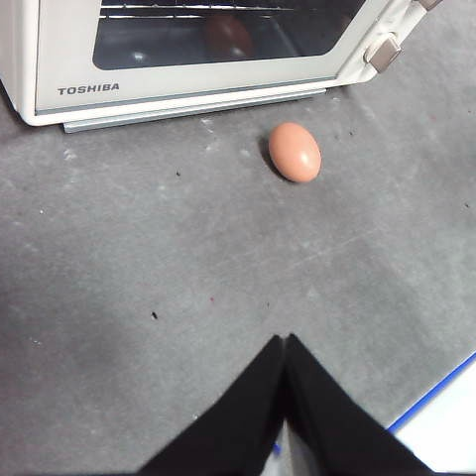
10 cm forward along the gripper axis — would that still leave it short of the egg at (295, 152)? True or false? True
